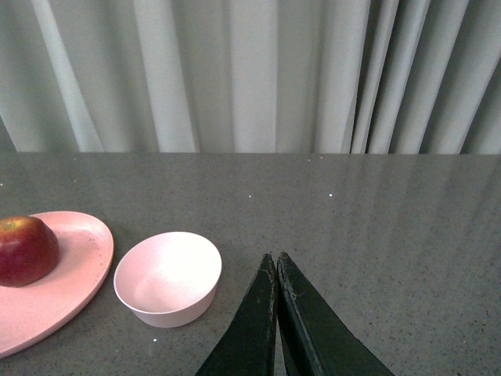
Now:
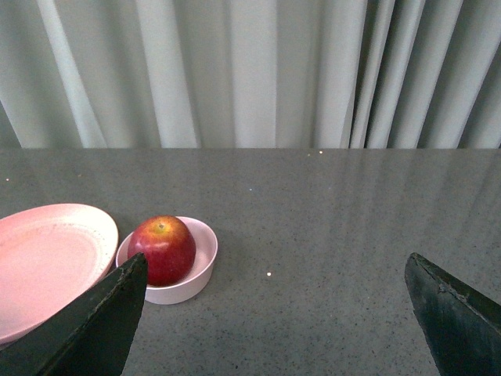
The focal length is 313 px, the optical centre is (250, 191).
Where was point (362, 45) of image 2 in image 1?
[364, 49]
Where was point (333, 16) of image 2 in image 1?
[335, 20]
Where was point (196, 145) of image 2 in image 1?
[194, 149]
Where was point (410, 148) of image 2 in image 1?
[412, 153]
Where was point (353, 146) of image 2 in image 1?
[354, 152]
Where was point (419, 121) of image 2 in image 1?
[421, 127]
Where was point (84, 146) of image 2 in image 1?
[81, 150]
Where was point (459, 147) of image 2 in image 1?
[462, 153]
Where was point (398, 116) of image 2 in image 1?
[400, 121]
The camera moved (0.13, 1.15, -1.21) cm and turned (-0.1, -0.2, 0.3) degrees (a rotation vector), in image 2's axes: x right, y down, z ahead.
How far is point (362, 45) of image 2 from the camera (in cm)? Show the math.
In image 1: (364, 49)
Lens distortion: small
Without the rotation = (364, 49) rotated by (0.1, 0.2, -0.3) degrees = (365, 48)
Parallax in x = 365 − 362 = 3 px, too small to triangulate
Depth by eye ≈ 58.5 cm
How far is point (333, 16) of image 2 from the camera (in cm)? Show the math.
In image 1: (335, 20)
Lens distortion: small
Without the rotation = (335, 20) rotated by (0.1, 0.2, -0.3) degrees = (335, 19)
Parallax in y = 19 − 16 = 3 px, too small to triangulate
Depth by eye ≈ 55.8 cm
